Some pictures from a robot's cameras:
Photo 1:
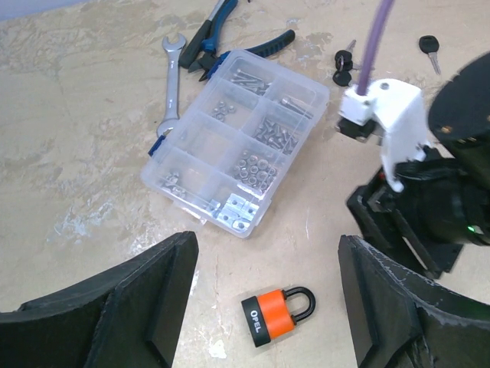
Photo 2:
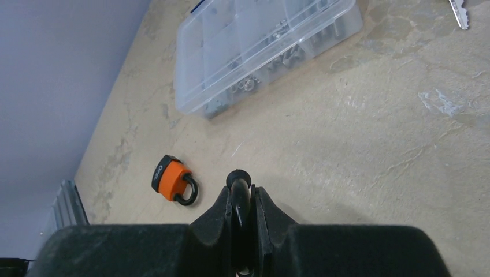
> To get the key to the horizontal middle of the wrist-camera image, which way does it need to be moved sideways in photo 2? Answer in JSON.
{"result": "left"}
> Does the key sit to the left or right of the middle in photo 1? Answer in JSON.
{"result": "right"}
